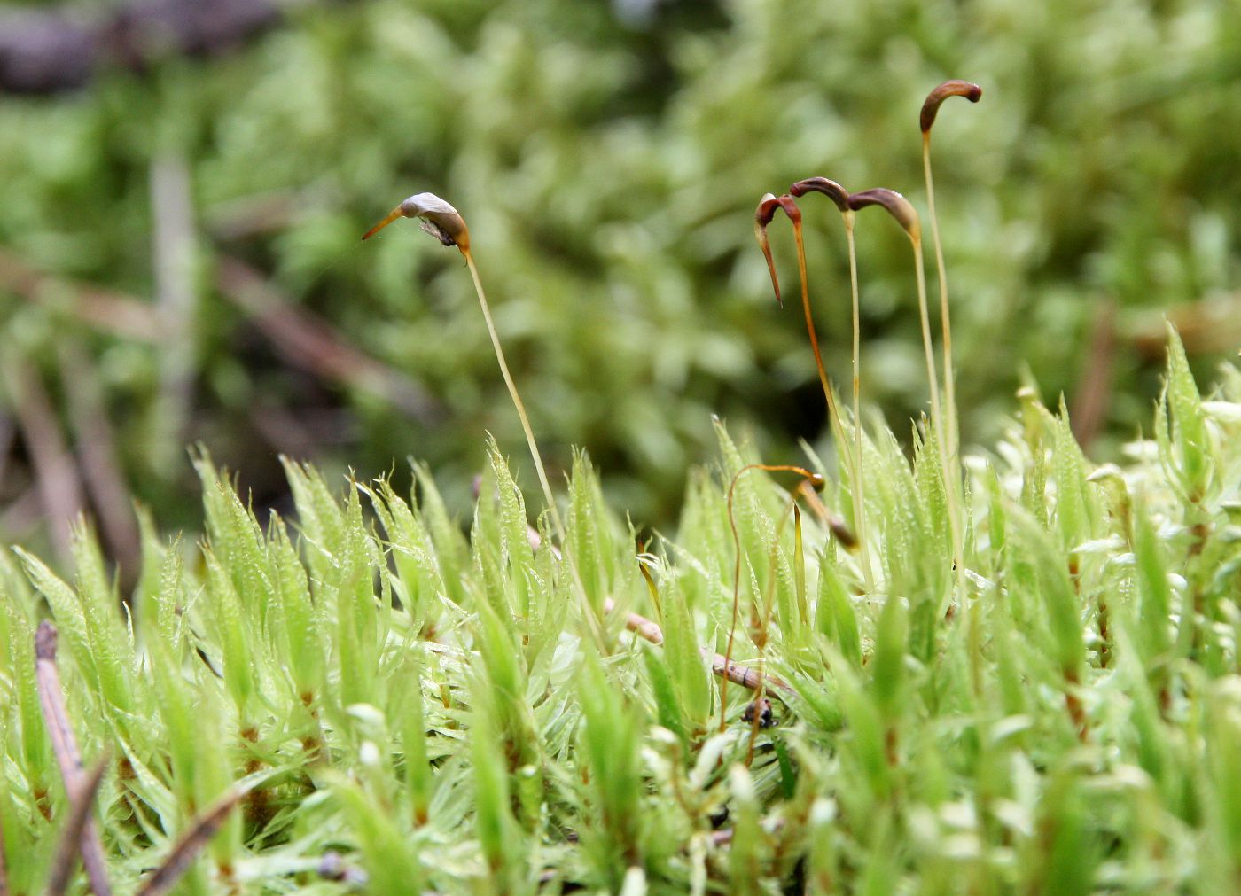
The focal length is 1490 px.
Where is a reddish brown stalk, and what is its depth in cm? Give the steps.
Position in the image: (847, 222)
Endpoints: (833, 182), (870, 591)
Size in the image = √((870 - 833)² + (591 - 182)²) = 411 px
Actual size ≈ 2.1 cm
Distance from the camera = focal length × actual size / size in the image = 1490 × 2.1 / 411 = 7.6 cm
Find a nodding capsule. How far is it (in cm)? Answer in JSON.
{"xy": [765, 221], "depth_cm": 7.9}
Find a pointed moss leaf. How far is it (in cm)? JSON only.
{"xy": [1187, 419], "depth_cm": 8.2}
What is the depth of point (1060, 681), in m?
0.072
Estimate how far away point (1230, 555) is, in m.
0.078
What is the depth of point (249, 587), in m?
0.082
